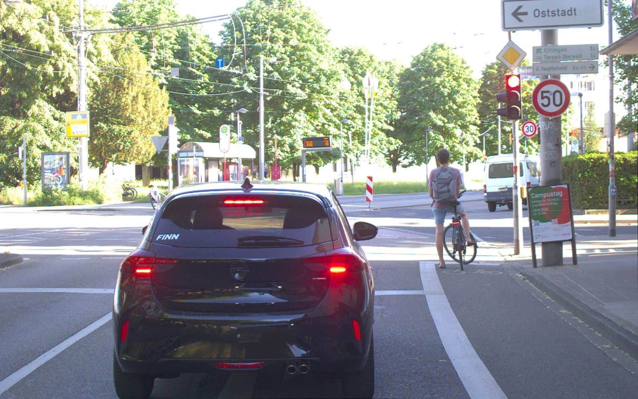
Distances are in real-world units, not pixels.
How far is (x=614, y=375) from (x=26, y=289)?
27.5ft

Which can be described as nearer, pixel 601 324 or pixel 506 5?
pixel 601 324

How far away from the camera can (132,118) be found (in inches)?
2499

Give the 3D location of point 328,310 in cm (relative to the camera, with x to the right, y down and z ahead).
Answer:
(7, 69, 692)

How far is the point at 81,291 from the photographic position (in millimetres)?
14241

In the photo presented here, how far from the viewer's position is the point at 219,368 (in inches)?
271

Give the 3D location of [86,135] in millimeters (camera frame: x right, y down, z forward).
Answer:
(-11261, -2926, 55550)

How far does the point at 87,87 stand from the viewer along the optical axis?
193ft

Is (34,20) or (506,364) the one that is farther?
(34,20)

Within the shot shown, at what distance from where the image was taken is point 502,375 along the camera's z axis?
8.65 m

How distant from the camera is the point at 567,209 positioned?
125 ft

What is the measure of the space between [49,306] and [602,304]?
239 inches

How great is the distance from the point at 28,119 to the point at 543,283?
4869cm

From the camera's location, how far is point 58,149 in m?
60.5

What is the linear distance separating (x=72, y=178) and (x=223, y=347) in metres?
50.6

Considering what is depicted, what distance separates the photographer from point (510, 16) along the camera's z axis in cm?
1721

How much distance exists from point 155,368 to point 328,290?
1.15 meters

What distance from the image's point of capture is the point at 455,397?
7.81 metres

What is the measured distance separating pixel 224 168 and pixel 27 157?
1068cm

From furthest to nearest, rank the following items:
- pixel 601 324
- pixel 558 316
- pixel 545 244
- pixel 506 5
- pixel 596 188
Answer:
pixel 596 188
pixel 545 244
pixel 506 5
pixel 558 316
pixel 601 324

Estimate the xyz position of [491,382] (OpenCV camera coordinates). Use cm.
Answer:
(128, 136, 833)

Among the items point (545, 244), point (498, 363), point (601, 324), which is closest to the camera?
point (498, 363)
